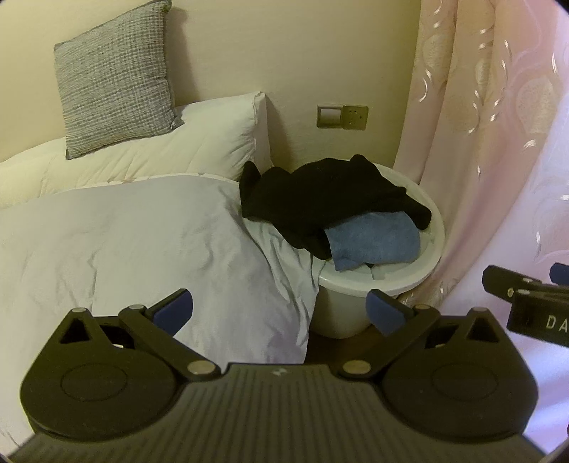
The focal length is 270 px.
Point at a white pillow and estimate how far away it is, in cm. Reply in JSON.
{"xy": [178, 146], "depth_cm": 62.4}
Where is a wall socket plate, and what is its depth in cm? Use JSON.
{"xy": [346, 116], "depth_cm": 78.7}
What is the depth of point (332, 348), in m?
0.929
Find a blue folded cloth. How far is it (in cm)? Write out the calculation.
Position in the image: (373, 242)
Edge pixels: (369, 212), (376, 264)
Span in pixels = sqrt((376 - 369)^2 + (264 - 212)^2) = 52 px
True span: about 11.3 cm
Distance = focal length * true span / span in pixels = 270 * 11.3 / 52 = 58.7 cm
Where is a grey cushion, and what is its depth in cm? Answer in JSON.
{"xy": [114, 78], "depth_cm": 49.9}
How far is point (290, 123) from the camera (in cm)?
80.1
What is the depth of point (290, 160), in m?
0.906
